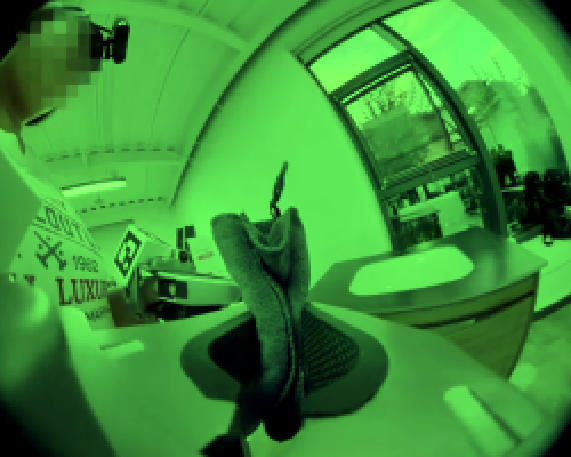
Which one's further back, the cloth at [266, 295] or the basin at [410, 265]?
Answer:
The basin.
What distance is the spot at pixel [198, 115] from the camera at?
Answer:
Approx. 150 centimeters.
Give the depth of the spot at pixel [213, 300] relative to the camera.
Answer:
Approx. 14 centimeters.
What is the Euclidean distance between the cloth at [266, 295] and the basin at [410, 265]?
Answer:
Approx. 67 centimeters.
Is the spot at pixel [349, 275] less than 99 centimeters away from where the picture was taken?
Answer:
Yes.
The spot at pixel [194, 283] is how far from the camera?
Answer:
Approx. 13 centimeters.
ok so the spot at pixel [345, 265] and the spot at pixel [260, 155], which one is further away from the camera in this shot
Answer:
The spot at pixel [260, 155].
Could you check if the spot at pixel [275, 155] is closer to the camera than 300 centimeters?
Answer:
Yes.
